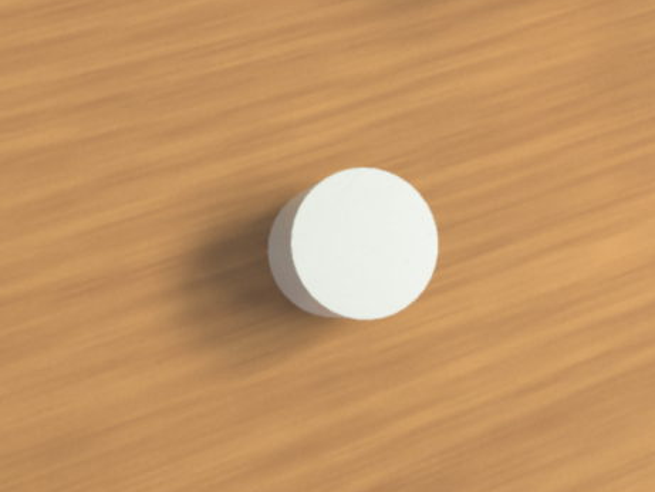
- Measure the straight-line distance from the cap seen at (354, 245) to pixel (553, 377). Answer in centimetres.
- roughly 5.9 cm
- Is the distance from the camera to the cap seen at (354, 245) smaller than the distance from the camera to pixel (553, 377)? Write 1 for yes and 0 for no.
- 1
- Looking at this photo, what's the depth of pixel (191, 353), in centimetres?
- About 17.8 cm.
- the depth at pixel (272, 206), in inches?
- I'd say 7.2 in.
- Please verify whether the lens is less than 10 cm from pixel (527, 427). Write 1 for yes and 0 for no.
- 0
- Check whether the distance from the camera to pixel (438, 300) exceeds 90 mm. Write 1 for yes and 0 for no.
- 1
